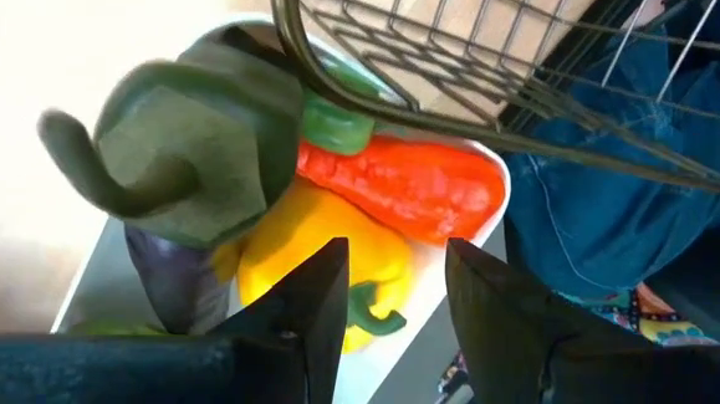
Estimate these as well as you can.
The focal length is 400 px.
Compute the lateral displacement of the purple eggplant from the center of the fingertips. Answer in meters.
About 0.070m left.
Operator check: the yellow bell pepper left or right of TCP?
Left, no doubt.
Compute the distance along the gripper's forward axis from the finger tips to the purple eggplant. Answer in meters.
Roughly 0.032m ahead of the tips.
